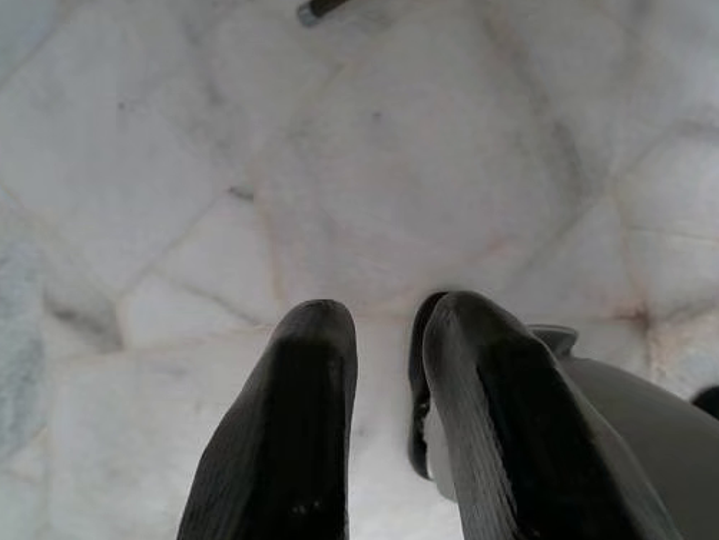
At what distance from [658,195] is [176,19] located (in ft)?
1.953

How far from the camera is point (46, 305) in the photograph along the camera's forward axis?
0.685 metres

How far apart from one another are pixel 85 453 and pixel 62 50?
494 mm

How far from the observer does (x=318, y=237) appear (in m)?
0.662

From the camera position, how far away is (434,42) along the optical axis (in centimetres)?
67.0

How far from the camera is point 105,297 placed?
0.679m

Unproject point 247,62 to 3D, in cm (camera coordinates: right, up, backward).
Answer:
(-13.3, 24.6, -68.5)

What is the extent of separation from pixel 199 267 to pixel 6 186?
273 mm

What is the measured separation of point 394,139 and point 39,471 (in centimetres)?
56.6

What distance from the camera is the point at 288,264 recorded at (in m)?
0.662

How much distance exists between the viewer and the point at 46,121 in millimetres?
711

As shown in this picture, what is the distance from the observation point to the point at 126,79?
2.303 ft

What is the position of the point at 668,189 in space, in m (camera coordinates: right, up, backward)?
(0.338, 0.088, -0.638)

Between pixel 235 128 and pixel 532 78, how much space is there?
1.133ft

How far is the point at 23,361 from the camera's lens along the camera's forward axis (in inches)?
26.81

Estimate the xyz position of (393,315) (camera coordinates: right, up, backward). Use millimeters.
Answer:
(37, -51, -648)

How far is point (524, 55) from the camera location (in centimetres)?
66.3

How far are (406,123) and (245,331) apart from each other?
11.79 inches
